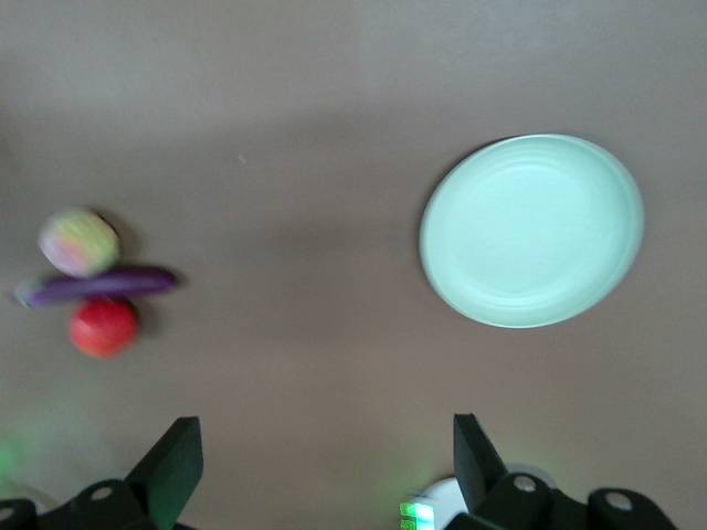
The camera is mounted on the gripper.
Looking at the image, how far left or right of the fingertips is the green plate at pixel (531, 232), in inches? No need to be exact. 8 to the right
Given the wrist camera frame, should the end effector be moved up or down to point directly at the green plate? up
